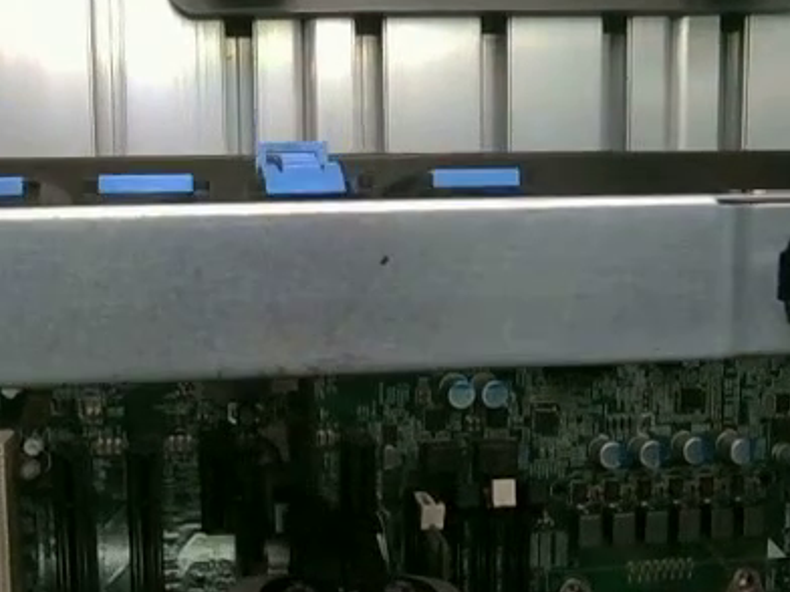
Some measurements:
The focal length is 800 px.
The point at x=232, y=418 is 1.9 centimeters above the work surface.
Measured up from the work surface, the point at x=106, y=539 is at 1.8 centimeters.
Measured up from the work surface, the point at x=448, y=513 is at 2.9 centimeters.
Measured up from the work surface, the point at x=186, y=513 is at 1.8 centimeters.
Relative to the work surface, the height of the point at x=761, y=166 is 1.9 centimeters.
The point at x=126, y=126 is 0.0 centimeters above the work surface.
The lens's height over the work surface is 24.6 centimeters.
